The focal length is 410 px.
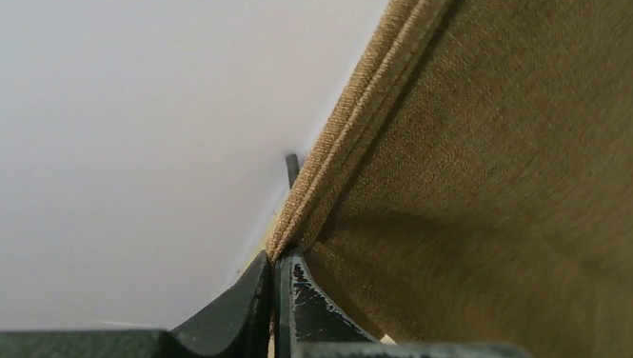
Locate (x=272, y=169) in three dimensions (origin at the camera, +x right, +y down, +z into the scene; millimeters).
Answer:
(-84, -19, 778)

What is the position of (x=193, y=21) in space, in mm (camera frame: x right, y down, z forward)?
(-177, -226, 585)

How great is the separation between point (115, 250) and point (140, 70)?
11.76 inches

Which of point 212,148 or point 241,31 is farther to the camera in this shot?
point 212,148

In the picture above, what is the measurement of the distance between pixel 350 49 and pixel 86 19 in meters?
0.438

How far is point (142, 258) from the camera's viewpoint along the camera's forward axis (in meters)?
0.696

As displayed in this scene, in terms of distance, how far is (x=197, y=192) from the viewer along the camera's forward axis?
705mm

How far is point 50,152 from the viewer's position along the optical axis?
1.812ft

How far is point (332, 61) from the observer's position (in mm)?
752

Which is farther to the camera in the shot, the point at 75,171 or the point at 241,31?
the point at 241,31

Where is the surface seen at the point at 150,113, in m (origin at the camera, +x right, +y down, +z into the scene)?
(-0.248, -0.097, 0.604)

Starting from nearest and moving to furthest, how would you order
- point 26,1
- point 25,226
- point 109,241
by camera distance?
point 26,1, point 25,226, point 109,241

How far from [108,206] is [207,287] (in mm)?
278

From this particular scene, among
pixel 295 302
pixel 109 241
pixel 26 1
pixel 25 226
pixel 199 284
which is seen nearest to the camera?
pixel 295 302

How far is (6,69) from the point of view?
0.493 meters

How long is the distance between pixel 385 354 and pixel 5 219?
68.3cm

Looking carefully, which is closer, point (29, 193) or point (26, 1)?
point (26, 1)

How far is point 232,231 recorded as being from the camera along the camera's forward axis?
0.787 meters

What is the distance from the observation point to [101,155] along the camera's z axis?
1.926ft

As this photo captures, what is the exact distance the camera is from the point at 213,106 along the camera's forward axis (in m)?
0.657

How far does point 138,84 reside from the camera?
0.576 m

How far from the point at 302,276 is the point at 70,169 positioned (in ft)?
1.890

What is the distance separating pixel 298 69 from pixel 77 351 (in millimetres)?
715
